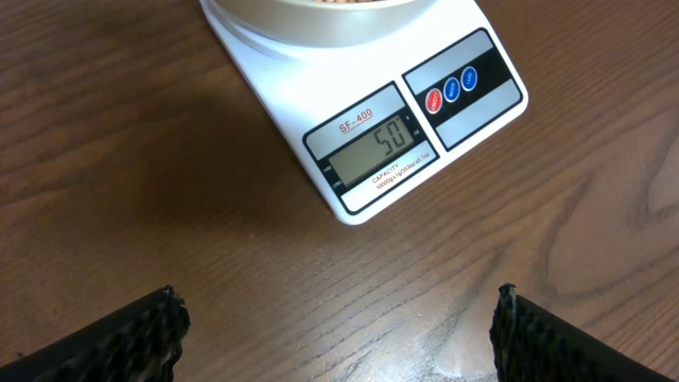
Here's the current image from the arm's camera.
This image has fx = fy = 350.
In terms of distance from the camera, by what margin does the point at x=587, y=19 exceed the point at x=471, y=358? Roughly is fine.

approx. 47 mm

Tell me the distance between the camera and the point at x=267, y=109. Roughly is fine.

approx. 196 mm

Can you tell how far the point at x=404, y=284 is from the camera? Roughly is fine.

approx. 216 mm

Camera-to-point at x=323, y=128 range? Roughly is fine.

approx. 199 mm

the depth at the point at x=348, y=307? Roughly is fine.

approx. 209 mm

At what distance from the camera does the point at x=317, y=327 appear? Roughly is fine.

approx. 205 mm

